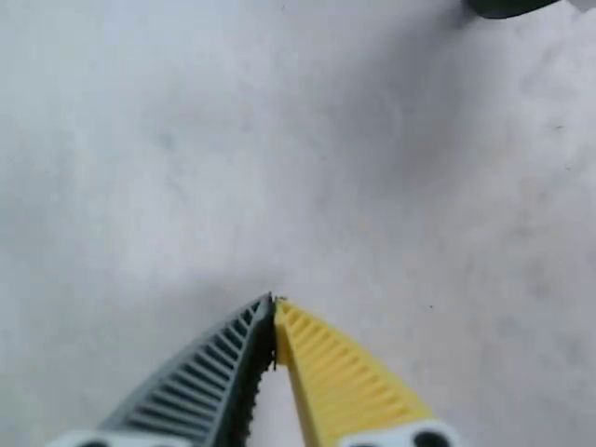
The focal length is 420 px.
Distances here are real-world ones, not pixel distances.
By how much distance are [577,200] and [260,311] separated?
117 millimetres

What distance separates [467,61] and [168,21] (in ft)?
0.418

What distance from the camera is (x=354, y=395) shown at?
9.2cm

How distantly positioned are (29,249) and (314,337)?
0.393 ft

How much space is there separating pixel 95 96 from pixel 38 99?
1.01 inches

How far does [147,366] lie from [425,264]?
102 millimetres

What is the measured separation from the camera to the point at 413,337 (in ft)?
0.463

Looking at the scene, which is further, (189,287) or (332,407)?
(189,287)

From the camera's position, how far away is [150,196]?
16.3 centimetres

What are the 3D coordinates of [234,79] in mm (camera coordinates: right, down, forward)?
(-27, -60, 174)

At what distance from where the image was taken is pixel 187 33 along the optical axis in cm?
18.2

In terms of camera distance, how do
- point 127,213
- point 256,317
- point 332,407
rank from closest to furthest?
point 332,407 < point 256,317 < point 127,213

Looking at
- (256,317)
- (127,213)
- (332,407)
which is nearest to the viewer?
(332,407)

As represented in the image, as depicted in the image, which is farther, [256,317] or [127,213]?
[127,213]

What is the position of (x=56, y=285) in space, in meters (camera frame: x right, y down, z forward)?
(-0.090, 0.022, 0.156)

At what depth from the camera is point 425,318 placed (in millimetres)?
142

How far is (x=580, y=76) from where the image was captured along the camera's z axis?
161 mm

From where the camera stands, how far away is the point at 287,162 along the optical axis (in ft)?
0.531

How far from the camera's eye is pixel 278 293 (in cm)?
14.8

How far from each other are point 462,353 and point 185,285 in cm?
9.8

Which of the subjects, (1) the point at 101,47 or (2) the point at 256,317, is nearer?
(2) the point at 256,317

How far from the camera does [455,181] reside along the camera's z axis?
0.506 ft

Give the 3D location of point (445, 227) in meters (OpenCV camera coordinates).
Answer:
(0.052, 0.001, 0.150)
